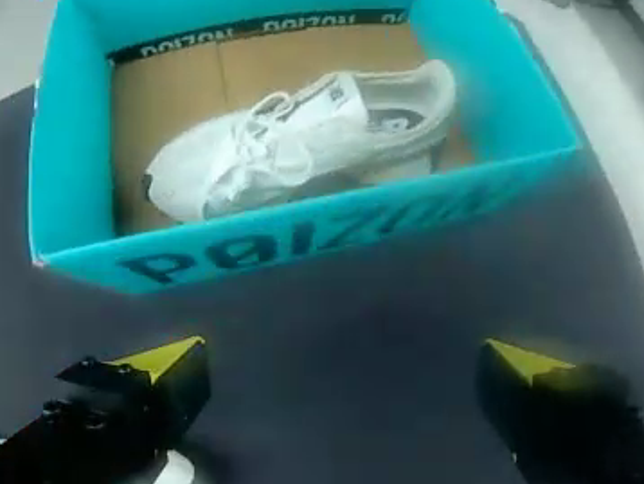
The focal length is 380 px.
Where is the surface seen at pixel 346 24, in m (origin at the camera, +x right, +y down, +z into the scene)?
(0.028, -0.276, 0.427)

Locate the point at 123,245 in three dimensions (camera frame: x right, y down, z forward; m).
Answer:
(-0.112, 0.004, 0.194)

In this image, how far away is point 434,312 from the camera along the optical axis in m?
0.362

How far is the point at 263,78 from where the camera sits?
1.316 ft

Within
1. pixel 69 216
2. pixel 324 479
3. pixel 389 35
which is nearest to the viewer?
pixel 69 216

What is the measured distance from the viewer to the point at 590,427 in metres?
0.054

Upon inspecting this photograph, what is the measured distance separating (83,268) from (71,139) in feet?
0.402

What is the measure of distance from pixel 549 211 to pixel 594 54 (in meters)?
2.002

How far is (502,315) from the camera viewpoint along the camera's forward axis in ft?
1.205

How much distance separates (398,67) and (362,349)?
32.7 cm

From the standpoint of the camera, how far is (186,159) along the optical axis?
1.009ft

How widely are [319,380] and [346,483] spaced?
11.1 centimetres

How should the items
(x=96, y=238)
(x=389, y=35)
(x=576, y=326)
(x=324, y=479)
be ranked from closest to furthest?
(x=96, y=238) → (x=324, y=479) → (x=576, y=326) → (x=389, y=35)

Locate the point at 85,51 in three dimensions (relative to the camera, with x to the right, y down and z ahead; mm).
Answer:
(-249, -187, 299)

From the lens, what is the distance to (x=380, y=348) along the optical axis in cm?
34.9

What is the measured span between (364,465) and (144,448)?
311mm

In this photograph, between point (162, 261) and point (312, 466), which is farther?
point (312, 466)

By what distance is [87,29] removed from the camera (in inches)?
11.82

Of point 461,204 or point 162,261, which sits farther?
point 461,204

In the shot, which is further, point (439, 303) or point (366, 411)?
point (439, 303)

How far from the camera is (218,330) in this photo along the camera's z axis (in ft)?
1.113

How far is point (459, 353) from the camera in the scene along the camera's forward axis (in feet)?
1.162

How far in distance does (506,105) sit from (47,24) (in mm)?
2095
